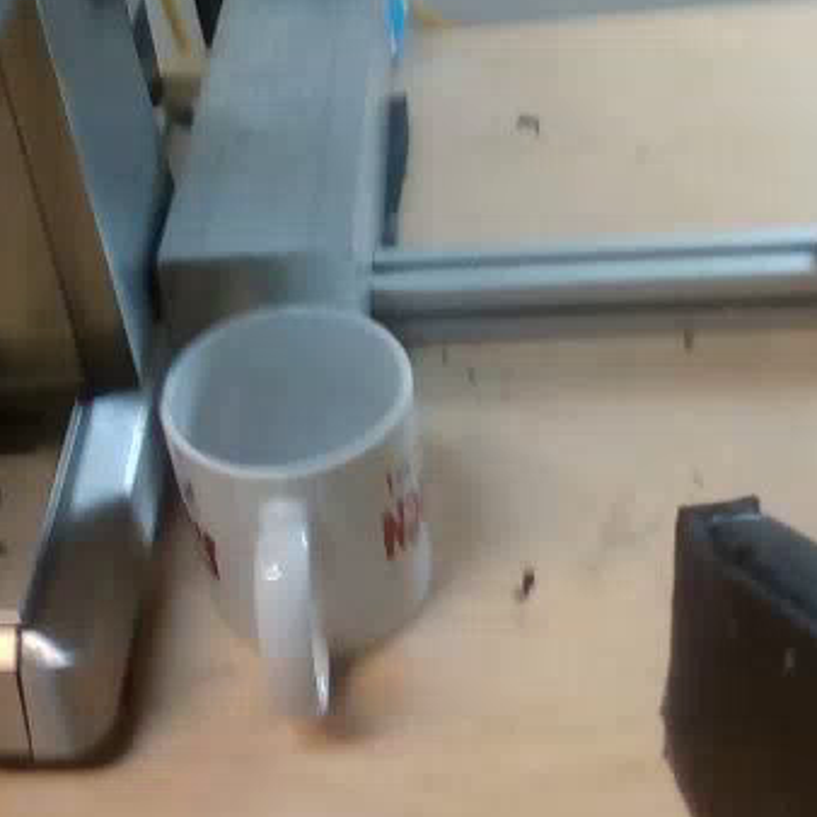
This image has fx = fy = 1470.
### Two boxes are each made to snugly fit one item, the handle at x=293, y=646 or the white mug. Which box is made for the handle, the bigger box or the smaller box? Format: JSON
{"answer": "the smaller box"}

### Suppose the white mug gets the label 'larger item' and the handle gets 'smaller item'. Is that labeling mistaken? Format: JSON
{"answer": "no"}

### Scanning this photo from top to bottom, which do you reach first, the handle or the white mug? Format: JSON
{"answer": "the white mug"}

